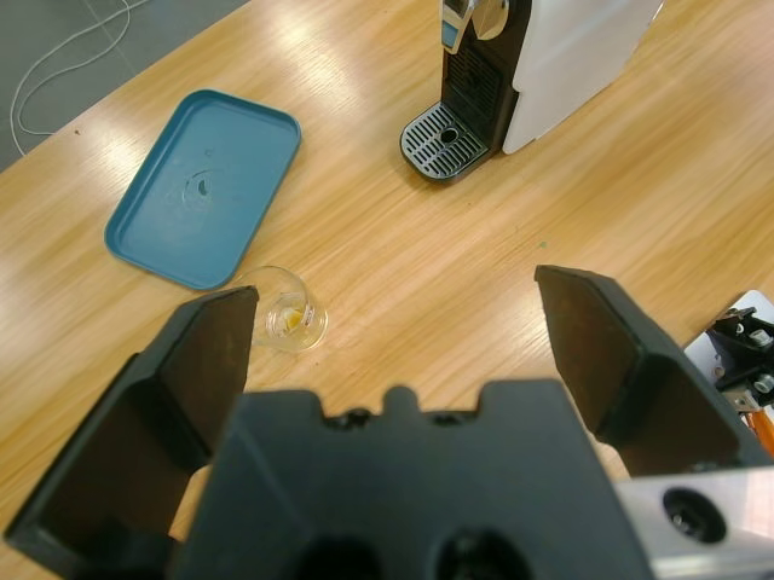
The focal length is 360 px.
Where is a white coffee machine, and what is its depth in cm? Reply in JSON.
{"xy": [525, 61], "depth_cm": 28.2}
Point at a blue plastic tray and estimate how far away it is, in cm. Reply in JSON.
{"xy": [186, 218], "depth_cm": 42.6}
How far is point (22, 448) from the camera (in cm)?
38.2
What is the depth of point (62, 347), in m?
0.404
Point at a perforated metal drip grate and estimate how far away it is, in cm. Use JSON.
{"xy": [439, 145], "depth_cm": 40.0}
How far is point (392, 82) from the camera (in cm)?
44.9
